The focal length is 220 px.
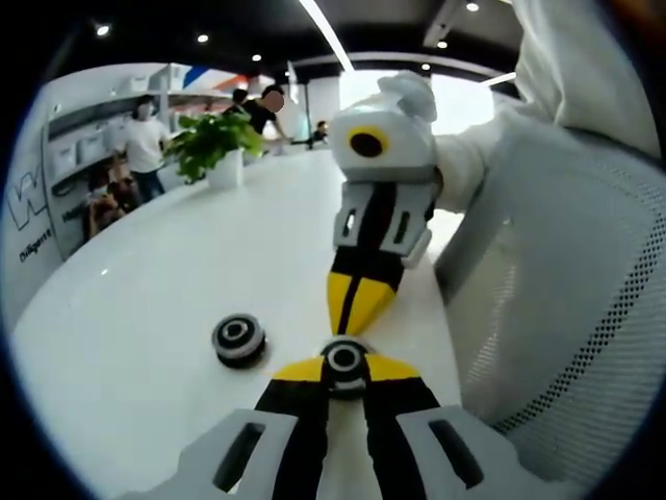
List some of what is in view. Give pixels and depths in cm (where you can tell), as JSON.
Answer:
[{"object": "wheel", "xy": [344, 359], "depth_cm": 12.1}, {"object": "mesh chair", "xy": [563, 313]}]

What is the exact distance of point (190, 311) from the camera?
0.183m

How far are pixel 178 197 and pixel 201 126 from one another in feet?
1.102

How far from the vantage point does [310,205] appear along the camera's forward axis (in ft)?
1.410

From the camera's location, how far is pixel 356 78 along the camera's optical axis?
3.768 m

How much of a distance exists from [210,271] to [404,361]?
0.793 feet

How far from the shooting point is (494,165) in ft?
0.572

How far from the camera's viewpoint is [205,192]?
691 millimetres

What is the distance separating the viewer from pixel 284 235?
31.7 centimetres

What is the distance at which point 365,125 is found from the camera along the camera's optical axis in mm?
124

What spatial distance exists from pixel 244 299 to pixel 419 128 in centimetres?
21.1

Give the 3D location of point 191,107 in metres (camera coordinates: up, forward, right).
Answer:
(2.044, 2.019, -2.050)

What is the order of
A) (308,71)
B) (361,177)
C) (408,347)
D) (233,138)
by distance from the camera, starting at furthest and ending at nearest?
1. (308,71)
2. (233,138)
3. (361,177)
4. (408,347)

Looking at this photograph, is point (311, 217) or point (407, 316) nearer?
point (407, 316)

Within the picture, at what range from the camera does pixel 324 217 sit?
0.371 meters

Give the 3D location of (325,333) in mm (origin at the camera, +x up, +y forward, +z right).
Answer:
(-61, 166, -12)

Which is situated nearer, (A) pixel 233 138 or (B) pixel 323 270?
(B) pixel 323 270

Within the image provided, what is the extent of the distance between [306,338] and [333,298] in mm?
40
